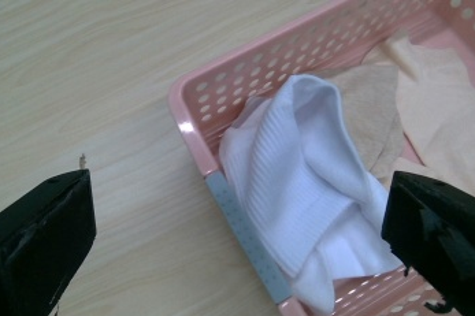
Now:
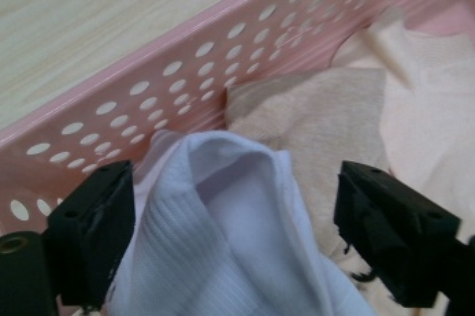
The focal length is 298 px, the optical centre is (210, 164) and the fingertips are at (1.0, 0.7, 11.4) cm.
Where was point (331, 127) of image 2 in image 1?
[363, 97]
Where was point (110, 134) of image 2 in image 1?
[229, 90]
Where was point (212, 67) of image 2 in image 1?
[292, 54]
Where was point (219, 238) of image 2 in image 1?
[299, 150]
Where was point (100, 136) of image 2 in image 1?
[226, 89]
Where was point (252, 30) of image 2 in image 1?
[318, 32]
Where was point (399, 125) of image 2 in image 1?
[409, 103]
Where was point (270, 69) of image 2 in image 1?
[321, 65]
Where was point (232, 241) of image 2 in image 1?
[306, 152]
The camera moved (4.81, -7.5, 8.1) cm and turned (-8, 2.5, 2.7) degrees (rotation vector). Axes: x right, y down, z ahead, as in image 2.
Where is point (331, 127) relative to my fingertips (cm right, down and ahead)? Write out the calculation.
In image 1: (363, 97)
Lens distortion: small
Without the rotation = (363, 97) rotated by (8, -2.5, -2.7) degrees = (349, 46)
Disparity in y = 46 - 127 = -81 px
Pixels from centre = 46 - 164 = -118 px
Depth = (focal length * move down - pixels from centre * move ahead) / disparity = (298 * (-7.5) - (-118) * 8.1) / (-81) = (-2235 - (-955.8)) / (-81) = -1279.2 / (-81) = 15.8 cm
Right of the camera = (x - centre x) * depth / focal length = (331 - 210) * 15.8 / 298 = 6.4 cm
Down from the camera = (y - centre y) * depth / focal length = (127 - 164) * 15.8 / 298 = -2.0 cm
From the fingertips = (right, down, depth) - fingertips = (6.4, -2.0, 15.8) - (1.0, 0.7, 11.4) = (5.4, -2.7, 4.4) cm
Between the fingers? no
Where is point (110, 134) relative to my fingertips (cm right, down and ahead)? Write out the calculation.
In image 1: (229, 90)
Lens distortion: small
Without the rotation = (229, 90) rotated by (8, -2.5, -2.7) degrees = (212, 44)
Disparity in x = 212 - 110 = 102 px
Pixels from centre = 212 - 210 = 2 px
Depth = (focal length * move right - pixels from centre * move ahead) / disparity = (298 * 4.81 - 2 * 8.1) / 102 = (1433.38 - 16.2) / 102 = 1417.18 / 102 = 13.9 cm
Right of the camera = (x - centre x) * depth / focal length = (110 - 210) * 13.9 / 298 = -4.7 cm
Down from the camera = (y - centre y) * depth / focal length = (134 - 164) * 13.9 / 298 = -1.4 cm
From the fingertips = (right, down, depth) - fingertips = (-4.7, -1.4, 13.9) - (1.0, 0.7, 11.4) = (-5.7, -2.1, 2.5) cm
Between the fingers? no
